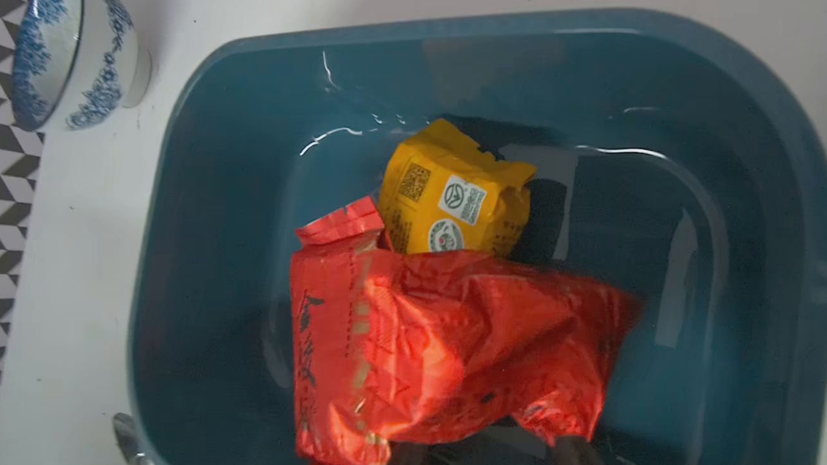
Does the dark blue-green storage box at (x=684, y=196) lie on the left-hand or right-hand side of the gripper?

right

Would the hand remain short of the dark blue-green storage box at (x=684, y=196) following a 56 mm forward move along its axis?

Yes

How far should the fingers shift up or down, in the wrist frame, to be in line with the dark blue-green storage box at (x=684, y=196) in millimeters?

22 up

